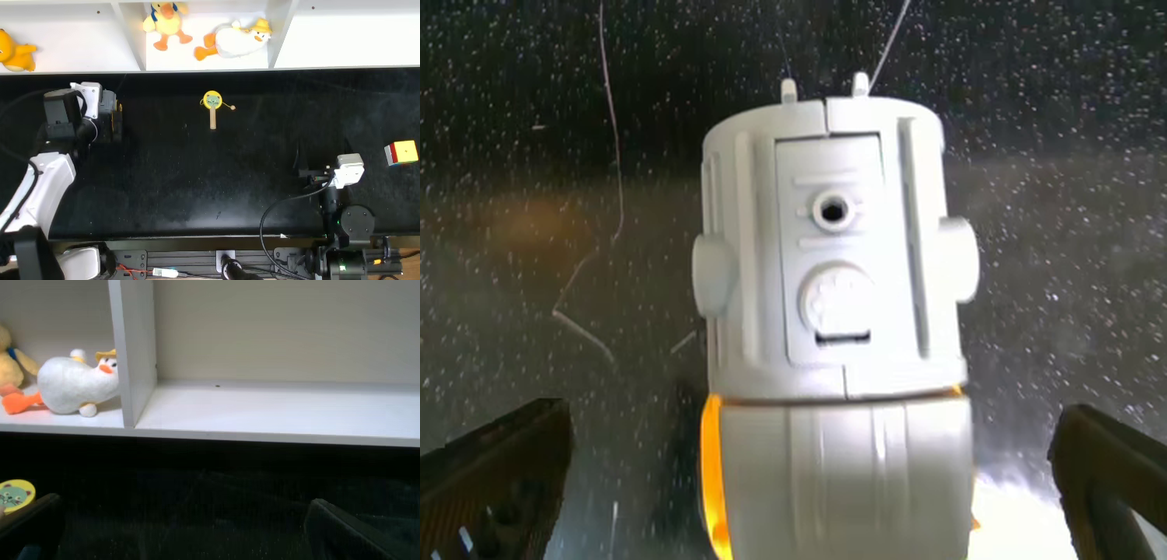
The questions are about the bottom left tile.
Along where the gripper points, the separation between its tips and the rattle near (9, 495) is 15.1 cm.
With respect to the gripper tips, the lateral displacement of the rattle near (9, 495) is 21.7 cm to the left.
